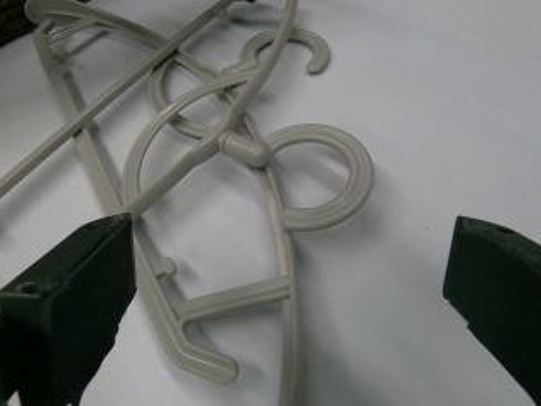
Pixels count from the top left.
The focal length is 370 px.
What's the camera depth reading for the surface at (46, 48) (metres)? Answer in a sentence.
Answer:
The range from the camera to the surface at (46, 48) is 0.301 meters.
What's the camera depth reading for the surface at (411, 276) (metres)? Answer in a sentence.
Answer:
The range from the camera to the surface at (411, 276) is 0.169 meters.
What's the camera depth reading for the surface at (180, 271) (metres)? Answer in a sentence.
Answer:
The range from the camera to the surface at (180, 271) is 0.182 meters.
What's the camera depth reading for the surface at (437, 68) (metres)? Answer in a sentence.
Answer:
The range from the camera to the surface at (437, 68) is 0.250 meters.
What's the camera depth reading for the surface at (97, 356) (metres)? Answer in a sentence.
Answer:
The range from the camera to the surface at (97, 356) is 0.071 meters.
What's the camera depth reading for the surface at (144, 266) (metres)? Answer in a sentence.
Answer:
The range from the camera to the surface at (144, 266) is 0.175 meters.
Need depth of the surface at (423, 320) from the camera. Use metres. Answer in a sentence.
Answer:
In camera coordinates, the surface at (423, 320) has a depth of 0.157 meters.
how far apart the surface at (144, 266) and the surface at (423, 320)
Use metres. Answer in a sentence.
Answer:
Measured point to point, the surface at (144, 266) and the surface at (423, 320) are 0.128 meters apart.
